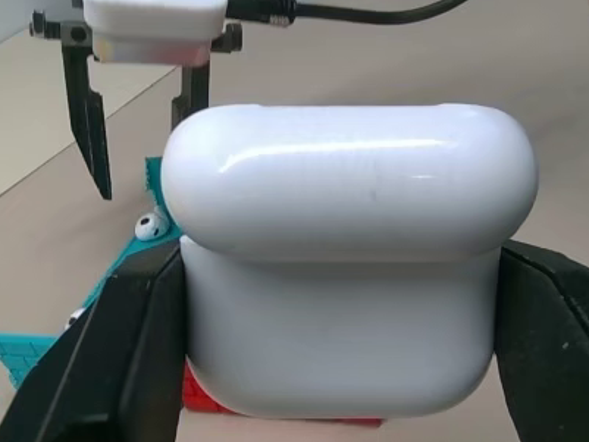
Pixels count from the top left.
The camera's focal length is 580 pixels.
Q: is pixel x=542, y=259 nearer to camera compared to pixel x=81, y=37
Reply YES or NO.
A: YES
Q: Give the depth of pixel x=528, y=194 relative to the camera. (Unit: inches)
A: approx. 3.0 inches
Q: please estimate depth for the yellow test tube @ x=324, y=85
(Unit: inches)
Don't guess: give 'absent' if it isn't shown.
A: absent
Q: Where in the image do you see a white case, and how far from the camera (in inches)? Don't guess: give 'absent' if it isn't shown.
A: x=347, y=257, 3.1 inches
